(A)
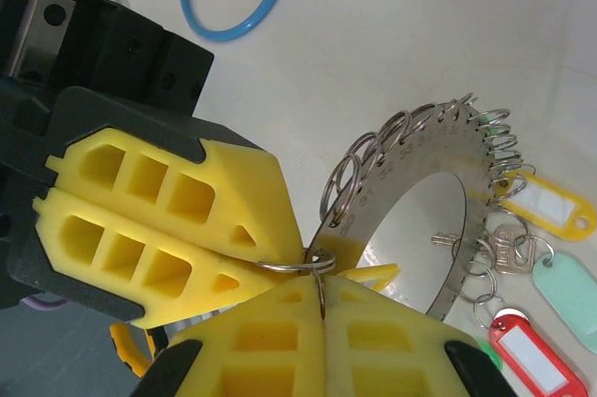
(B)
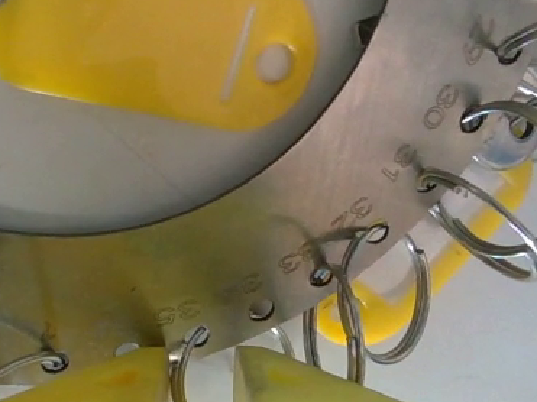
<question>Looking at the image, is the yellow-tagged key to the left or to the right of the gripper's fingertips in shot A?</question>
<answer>right</answer>
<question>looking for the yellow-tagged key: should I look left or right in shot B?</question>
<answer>left</answer>
